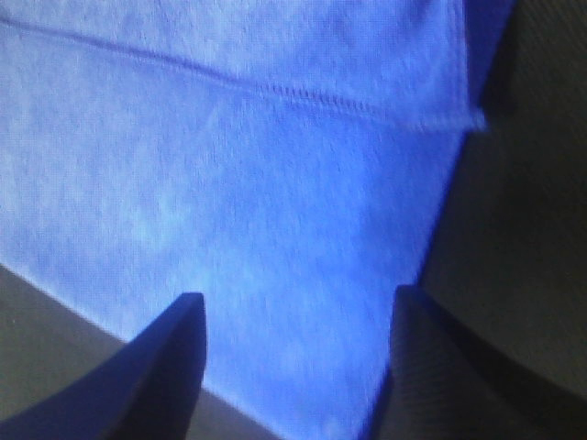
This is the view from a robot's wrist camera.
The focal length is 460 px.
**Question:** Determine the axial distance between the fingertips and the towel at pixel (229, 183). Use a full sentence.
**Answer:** The gripper's remaining advance to be level with the towel at pixel (229, 183) is 10.1 cm.

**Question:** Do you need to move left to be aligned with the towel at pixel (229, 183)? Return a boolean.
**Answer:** True

